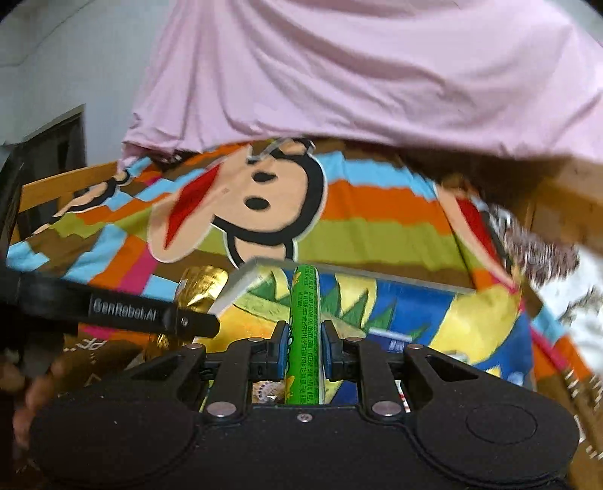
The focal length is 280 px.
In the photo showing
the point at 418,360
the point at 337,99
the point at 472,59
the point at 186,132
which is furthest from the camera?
the point at 186,132

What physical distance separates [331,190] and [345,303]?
0.730 feet

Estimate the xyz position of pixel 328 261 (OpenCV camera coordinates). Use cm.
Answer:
(3.1, 0.2, 39.4)

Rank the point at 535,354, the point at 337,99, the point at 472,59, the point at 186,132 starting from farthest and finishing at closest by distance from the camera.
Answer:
the point at 186,132 > the point at 337,99 > the point at 472,59 > the point at 535,354

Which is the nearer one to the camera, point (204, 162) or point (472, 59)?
point (472, 59)

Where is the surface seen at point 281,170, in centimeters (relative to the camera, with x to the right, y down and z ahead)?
(-4.7, -17.2, 52.3)

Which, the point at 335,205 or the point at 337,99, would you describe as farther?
the point at 337,99

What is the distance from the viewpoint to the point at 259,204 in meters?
0.479

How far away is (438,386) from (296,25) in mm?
806

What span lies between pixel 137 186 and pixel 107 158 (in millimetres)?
685

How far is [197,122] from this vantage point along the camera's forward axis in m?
0.710

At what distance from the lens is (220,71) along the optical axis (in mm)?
677

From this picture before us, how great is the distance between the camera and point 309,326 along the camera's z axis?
136mm

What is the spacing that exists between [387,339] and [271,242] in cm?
24.4

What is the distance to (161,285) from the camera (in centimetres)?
35.7

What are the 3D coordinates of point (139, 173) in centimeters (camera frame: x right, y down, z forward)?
(-46.7, -24.2, 66.5)

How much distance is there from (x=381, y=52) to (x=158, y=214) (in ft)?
1.826

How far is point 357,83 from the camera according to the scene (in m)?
0.527

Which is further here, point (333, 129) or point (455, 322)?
point (333, 129)

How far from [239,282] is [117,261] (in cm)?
19.8

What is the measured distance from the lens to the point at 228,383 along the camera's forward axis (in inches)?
2.61

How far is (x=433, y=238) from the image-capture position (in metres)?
0.383

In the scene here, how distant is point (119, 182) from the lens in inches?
23.84
